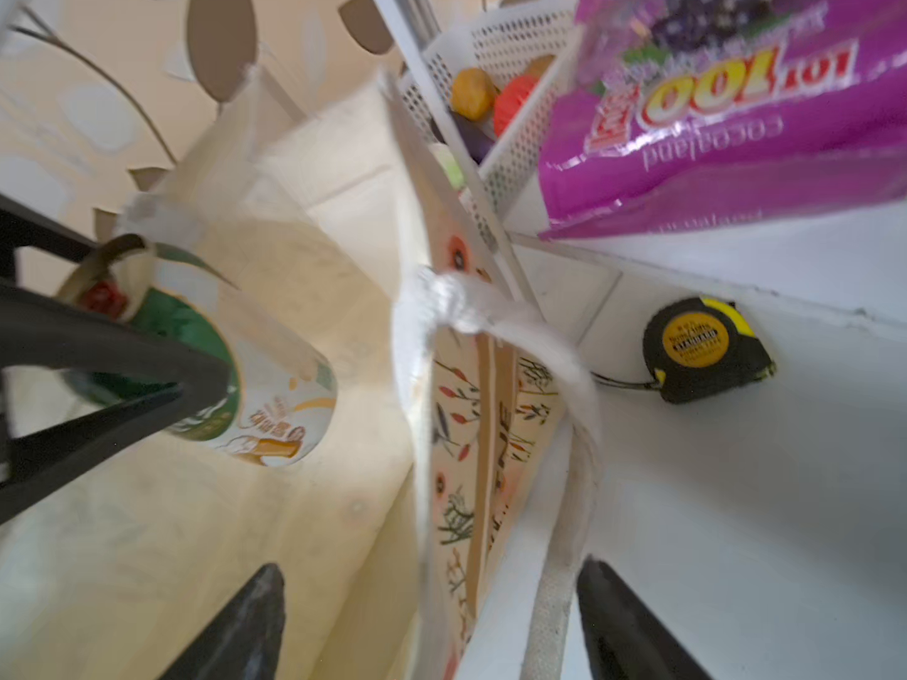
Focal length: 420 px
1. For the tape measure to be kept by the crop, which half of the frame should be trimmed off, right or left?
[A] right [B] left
[B]
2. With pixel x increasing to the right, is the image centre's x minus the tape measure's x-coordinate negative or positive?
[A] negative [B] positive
[A]
